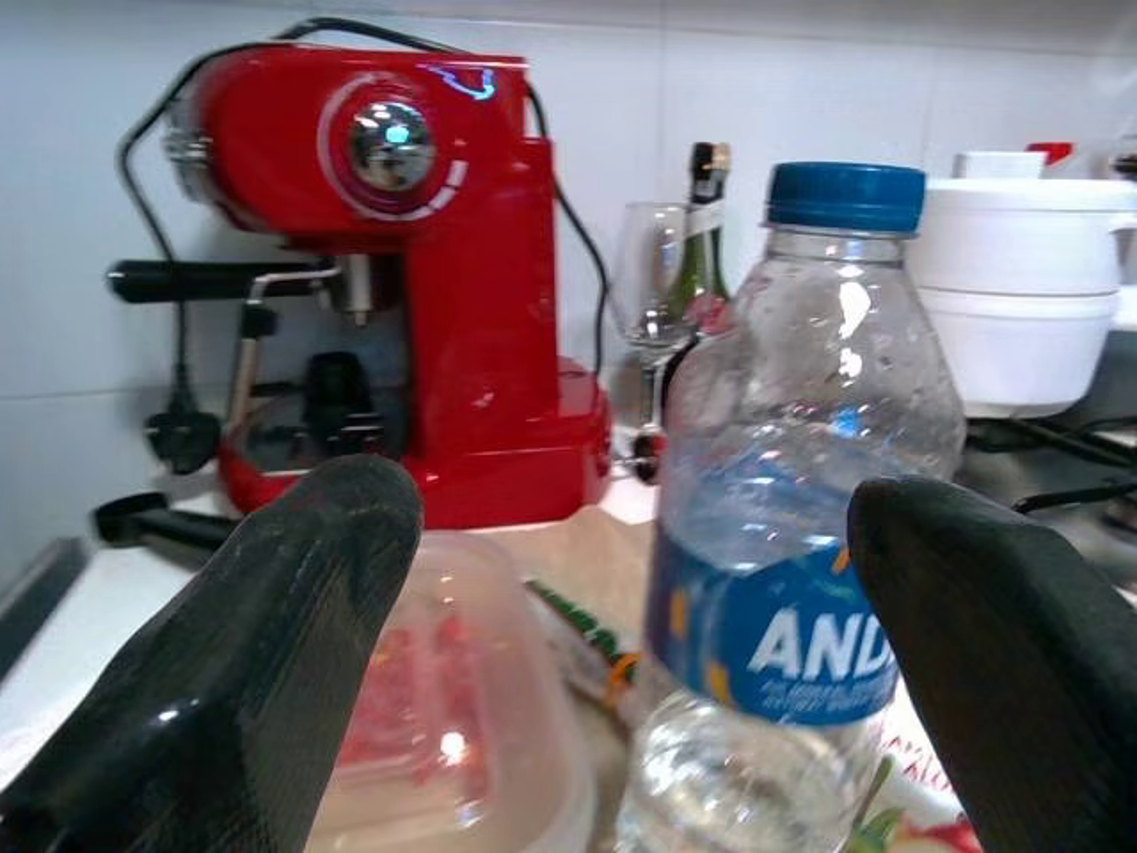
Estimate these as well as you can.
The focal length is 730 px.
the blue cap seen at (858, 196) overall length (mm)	29
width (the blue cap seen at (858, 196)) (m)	0.012
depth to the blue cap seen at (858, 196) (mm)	137
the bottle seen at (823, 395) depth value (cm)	14.4
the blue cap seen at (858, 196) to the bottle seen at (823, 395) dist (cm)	3.9
